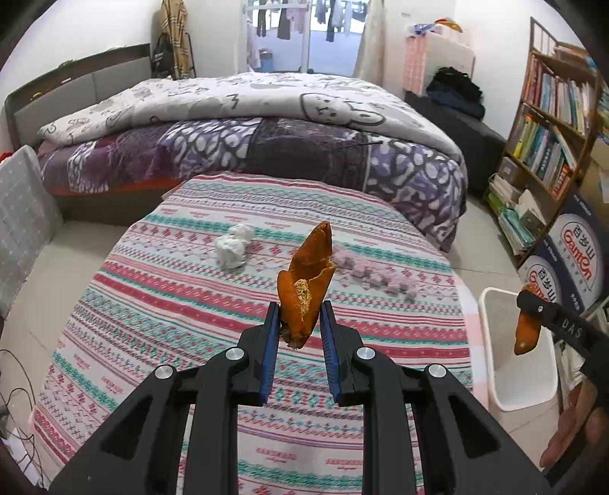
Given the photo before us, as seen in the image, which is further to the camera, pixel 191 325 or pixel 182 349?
pixel 191 325

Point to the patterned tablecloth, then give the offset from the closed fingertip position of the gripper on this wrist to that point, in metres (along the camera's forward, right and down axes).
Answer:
[172, 305], offset (0.139, -0.167, 0.034)

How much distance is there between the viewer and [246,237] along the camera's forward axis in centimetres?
32.4

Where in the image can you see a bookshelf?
[547, 133]

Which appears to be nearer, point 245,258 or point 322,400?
point 322,400

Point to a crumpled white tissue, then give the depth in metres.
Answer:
(232, 247), 0.305 metres

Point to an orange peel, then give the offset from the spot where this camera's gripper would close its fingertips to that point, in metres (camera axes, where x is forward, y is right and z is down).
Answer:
(306, 280), offset (-0.013, 0.004, -0.021)

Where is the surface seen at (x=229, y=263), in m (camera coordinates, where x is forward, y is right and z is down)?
(0.311, -0.096, 0.015)

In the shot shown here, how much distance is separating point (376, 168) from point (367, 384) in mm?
483

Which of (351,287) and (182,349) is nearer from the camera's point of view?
(182,349)

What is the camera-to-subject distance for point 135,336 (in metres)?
0.231

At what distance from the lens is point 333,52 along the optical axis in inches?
68.10

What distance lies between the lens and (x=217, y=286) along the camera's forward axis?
29.7 cm

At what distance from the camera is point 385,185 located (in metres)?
0.477

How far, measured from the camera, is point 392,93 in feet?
5.995

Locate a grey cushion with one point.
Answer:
[23,213]

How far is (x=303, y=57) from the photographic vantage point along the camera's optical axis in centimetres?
180.2

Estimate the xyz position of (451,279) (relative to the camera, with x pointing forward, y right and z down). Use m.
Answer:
(0.324, 0.249, 0.045)

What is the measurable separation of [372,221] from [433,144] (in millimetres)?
308

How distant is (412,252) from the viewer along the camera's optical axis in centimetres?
35.8

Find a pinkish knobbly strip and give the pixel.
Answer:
(374, 273)

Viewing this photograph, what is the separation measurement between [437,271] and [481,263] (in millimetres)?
616

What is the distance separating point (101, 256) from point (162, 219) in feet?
1.823
